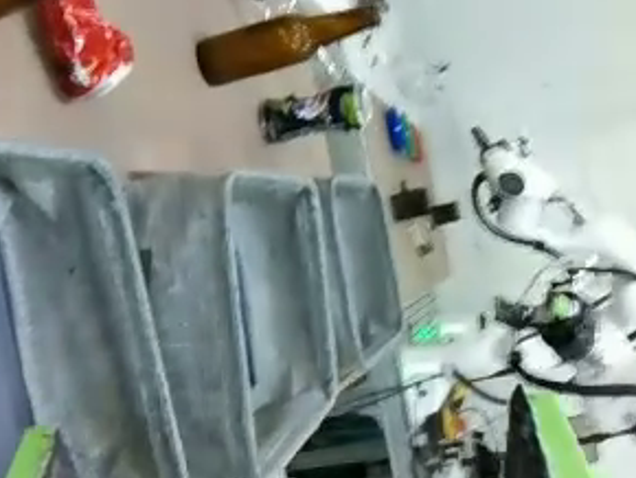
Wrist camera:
foreground pick, point (569, 126) vs point (36, 272) ... point (36, 272)
point (424, 139) vs point (205, 64) depth delta ... 2.38 meters
depth at point (189, 354) ... 0.51 meters
which farther point (419, 444) or point (426, 126) ... point (426, 126)
range point (189, 354) to point (419, 444) ... 1.79 meters
